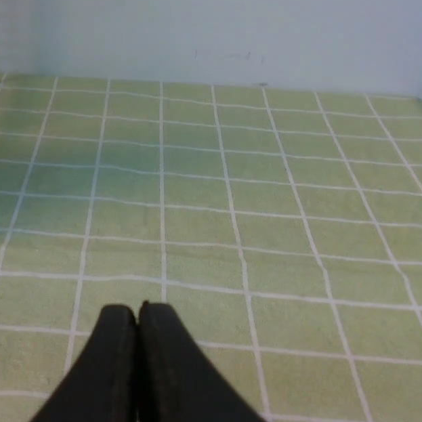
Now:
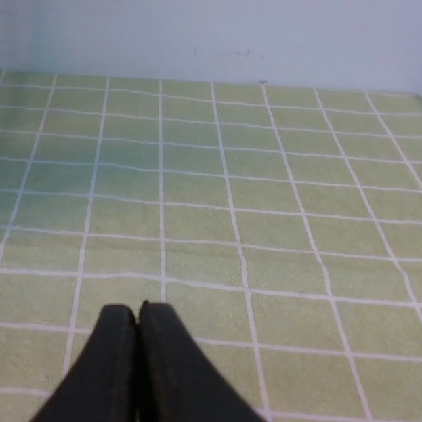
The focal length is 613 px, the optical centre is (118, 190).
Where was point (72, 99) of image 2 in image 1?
[73, 101]
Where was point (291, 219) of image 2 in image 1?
[292, 222]
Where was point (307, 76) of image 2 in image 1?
[308, 79]
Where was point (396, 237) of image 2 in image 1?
[396, 240]
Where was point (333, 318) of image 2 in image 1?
[334, 320]
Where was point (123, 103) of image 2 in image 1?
[124, 106]
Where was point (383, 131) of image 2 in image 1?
[383, 134]
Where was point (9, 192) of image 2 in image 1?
[10, 195]
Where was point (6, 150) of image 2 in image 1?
[7, 153]
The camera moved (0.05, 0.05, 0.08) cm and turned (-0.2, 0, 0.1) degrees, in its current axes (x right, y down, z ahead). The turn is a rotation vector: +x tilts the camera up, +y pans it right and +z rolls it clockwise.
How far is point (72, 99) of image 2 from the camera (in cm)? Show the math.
In image 1: (73, 101)
Lens distortion: small
Without the rotation = (73, 101) rotated by (0.2, 0, -0.1) degrees = (73, 99)
Disparity in x = 73 - 72 = 1 px, too small to triangulate
Estimated depth: about 53.6 cm
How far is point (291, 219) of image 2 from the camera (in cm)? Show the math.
In image 1: (292, 222)
Lens distortion: small
Without the rotation = (292, 222) rotated by (0.2, 0, -0.1) degrees = (292, 220)
Disparity in x = 292 - 291 = 1 px, too small to triangulate
Estimated depth: about 41.1 cm
